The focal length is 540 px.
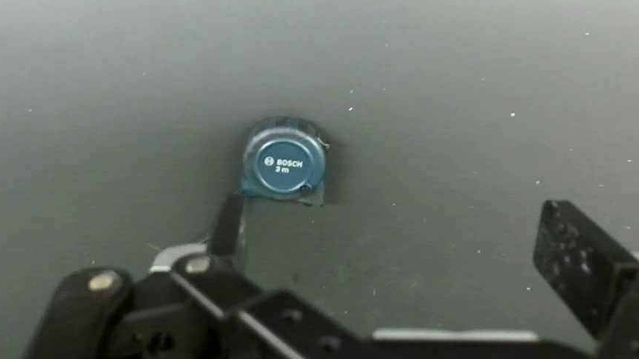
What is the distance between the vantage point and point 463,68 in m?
0.401

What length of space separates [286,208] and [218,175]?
6.0 centimetres

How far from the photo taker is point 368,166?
0.424 m

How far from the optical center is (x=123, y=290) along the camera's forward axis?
0.342 ft

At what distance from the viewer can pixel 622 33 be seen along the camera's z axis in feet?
1.309

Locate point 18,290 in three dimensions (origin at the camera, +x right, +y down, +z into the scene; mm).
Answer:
(-252, 93, 447)

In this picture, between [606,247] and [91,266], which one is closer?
[606,247]

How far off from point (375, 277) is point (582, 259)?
324mm

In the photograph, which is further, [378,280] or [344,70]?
[378,280]

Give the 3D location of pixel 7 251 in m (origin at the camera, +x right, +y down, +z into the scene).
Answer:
(-0.255, 0.059, 0.434)

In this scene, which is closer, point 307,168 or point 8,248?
point 307,168

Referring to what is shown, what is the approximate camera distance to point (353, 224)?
17.36 inches

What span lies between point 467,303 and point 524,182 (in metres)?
0.115

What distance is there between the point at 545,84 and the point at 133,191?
0.325 metres

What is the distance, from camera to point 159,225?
0.433 m

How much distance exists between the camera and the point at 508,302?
0.473 meters

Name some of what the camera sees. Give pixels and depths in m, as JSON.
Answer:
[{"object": "tape", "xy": [285, 162], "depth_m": 0.387}]

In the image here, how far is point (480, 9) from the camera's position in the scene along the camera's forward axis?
38.8 cm
